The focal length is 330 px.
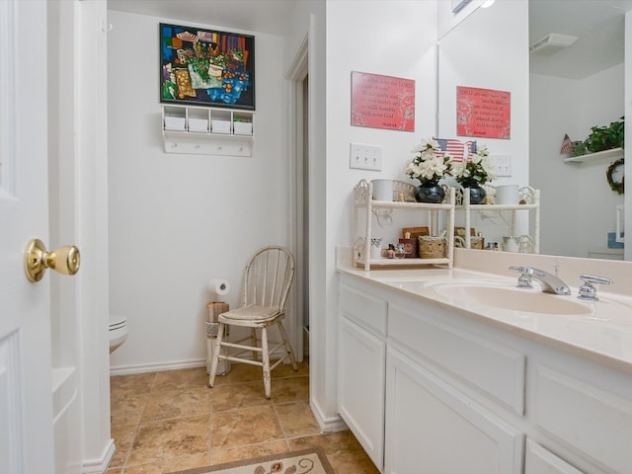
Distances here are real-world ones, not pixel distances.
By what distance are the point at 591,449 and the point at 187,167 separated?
2.47 m

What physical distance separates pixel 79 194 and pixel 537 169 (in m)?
1.77

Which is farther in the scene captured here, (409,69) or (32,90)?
(409,69)

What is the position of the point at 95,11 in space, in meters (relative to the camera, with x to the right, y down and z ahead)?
(-0.88, -0.90, 1.33)

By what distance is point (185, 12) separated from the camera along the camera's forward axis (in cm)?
225

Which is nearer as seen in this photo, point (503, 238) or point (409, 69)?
point (503, 238)

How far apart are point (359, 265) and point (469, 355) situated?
0.85 meters

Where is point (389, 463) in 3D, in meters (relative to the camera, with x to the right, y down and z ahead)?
(0.25, 0.78, 1.15)

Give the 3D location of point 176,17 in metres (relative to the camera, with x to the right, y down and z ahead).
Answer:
(-0.97, -1.52, 2.31)

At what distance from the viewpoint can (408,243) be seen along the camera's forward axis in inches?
67.3

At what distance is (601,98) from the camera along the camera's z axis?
1065 millimetres

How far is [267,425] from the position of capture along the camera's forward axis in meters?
1.69

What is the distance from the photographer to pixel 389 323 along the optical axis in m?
1.17

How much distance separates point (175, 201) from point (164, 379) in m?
1.22

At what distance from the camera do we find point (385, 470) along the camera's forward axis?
3.86ft

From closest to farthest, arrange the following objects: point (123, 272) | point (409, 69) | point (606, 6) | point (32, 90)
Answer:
point (32, 90) → point (606, 6) → point (409, 69) → point (123, 272)

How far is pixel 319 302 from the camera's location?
174cm

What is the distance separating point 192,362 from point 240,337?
1.25ft

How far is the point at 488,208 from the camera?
1.57 meters

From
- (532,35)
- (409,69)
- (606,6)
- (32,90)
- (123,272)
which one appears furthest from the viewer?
(123,272)

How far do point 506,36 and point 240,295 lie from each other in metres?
2.22

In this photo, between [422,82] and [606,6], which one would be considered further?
[422,82]

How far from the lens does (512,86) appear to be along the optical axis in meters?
1.42
